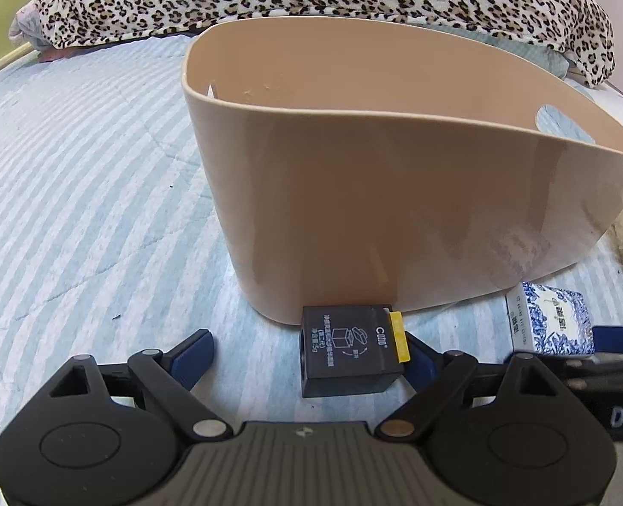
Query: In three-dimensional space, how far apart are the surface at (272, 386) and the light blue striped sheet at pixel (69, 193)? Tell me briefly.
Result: Around 215 millimeters, point to point.
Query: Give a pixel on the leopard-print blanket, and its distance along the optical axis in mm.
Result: (304, 9), 461 millimeters
